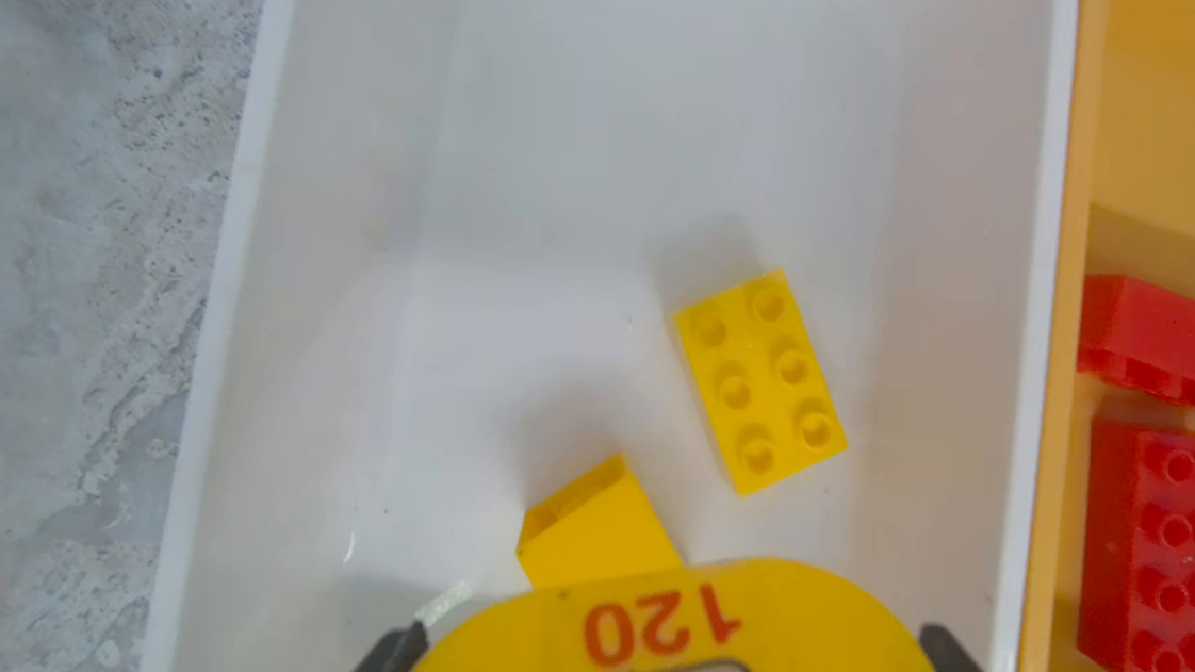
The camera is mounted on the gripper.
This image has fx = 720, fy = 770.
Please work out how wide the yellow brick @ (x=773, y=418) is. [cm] 3.1
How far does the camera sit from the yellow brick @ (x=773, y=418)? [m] 0.185
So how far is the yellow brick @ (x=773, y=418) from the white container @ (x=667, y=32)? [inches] 4.1
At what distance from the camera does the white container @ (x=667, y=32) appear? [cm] 20.7
